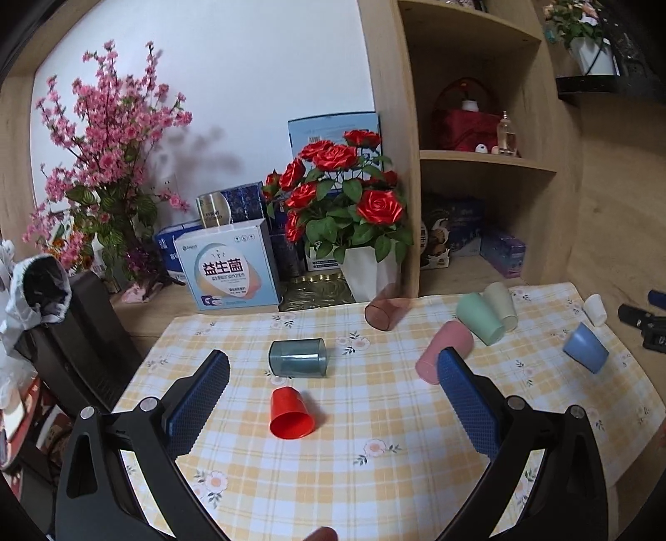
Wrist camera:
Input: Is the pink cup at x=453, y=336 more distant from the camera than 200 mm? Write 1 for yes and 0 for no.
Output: 1
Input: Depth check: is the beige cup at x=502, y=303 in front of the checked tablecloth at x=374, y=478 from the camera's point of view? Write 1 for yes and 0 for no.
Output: 0
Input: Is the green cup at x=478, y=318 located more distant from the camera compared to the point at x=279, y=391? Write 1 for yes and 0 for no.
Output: 1
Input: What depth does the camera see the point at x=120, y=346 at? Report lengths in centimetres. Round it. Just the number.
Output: 60
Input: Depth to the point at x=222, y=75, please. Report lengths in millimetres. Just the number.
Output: 630
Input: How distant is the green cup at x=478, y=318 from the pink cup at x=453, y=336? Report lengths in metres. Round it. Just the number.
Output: 0.10
